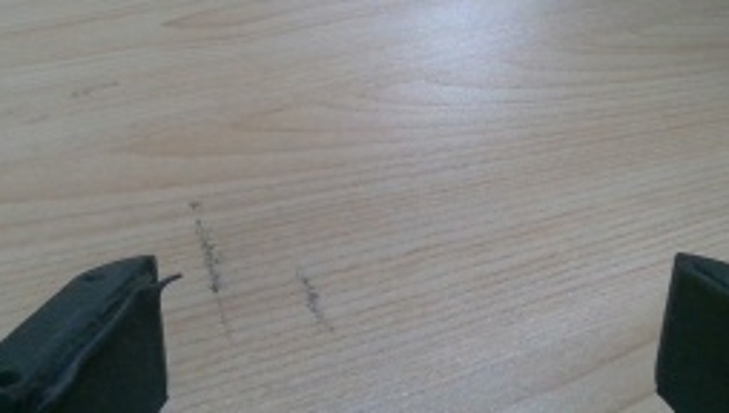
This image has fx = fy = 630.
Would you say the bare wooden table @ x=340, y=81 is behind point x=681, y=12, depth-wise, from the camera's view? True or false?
false

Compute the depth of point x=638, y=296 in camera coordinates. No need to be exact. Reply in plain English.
Point x=638, y=296 sits 0.16 m from the camera.

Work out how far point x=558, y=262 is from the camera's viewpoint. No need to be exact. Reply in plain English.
The distance from the camera to point x=558, y=262 is 0.16 m.

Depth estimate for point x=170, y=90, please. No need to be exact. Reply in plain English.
From the viewpoint of this photo, point x=170, y=90 is 0.19 m away.

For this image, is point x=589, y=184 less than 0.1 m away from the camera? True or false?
false

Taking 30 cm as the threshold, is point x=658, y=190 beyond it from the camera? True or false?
false

